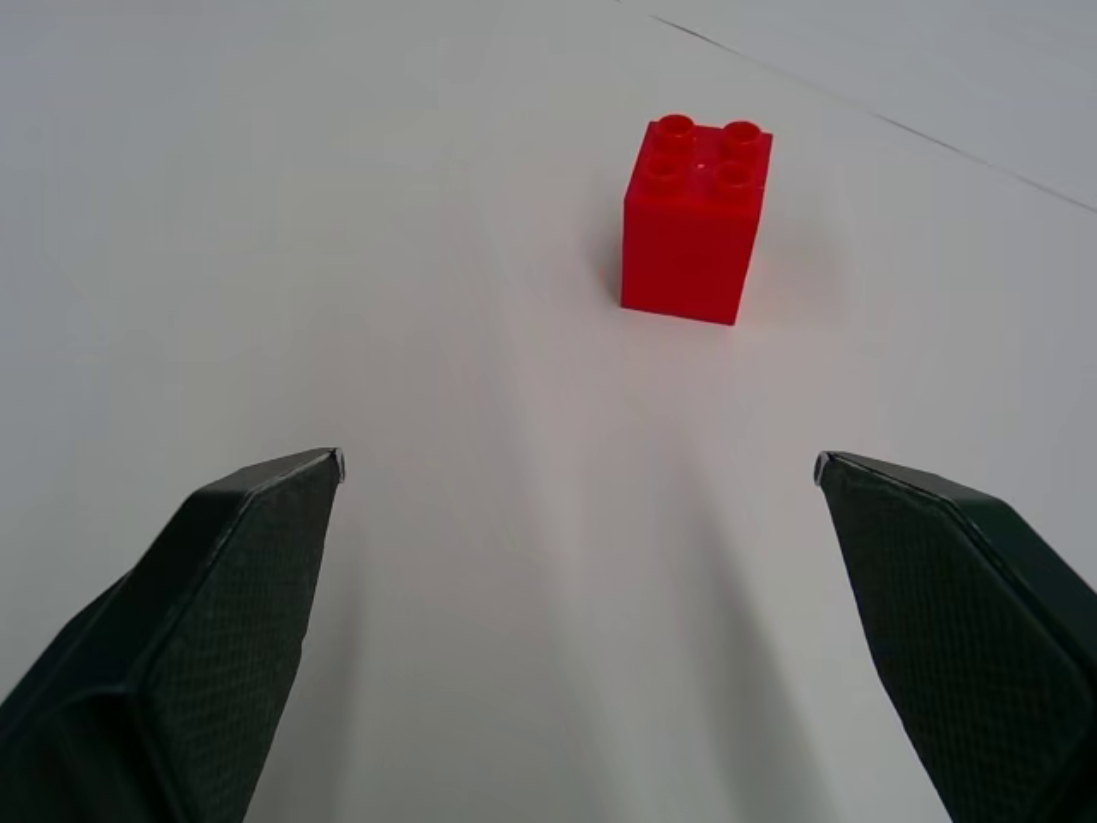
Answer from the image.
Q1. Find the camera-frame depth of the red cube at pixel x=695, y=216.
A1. About 15.4 centimetres

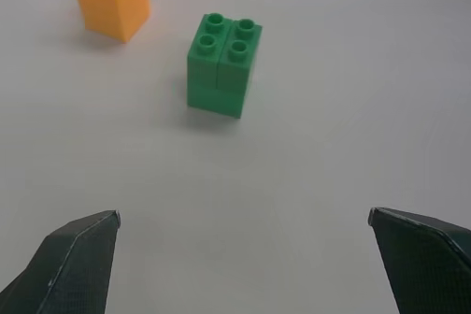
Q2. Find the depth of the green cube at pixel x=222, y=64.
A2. About 17.3 centimetres

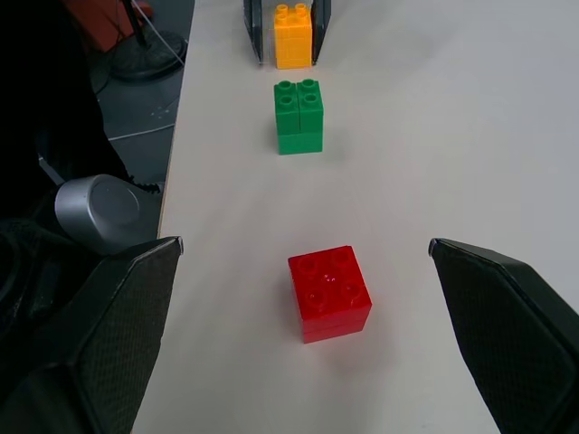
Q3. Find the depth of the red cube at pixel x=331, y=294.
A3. About 14.8 centimetres

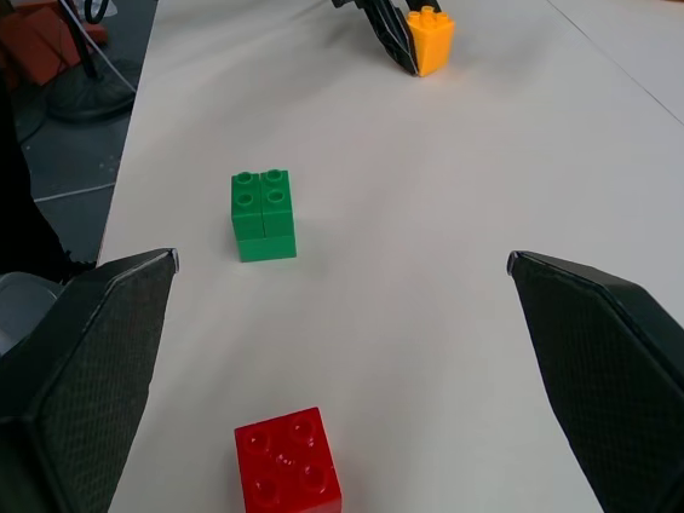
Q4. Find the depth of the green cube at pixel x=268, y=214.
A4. About 22.9 centimetres

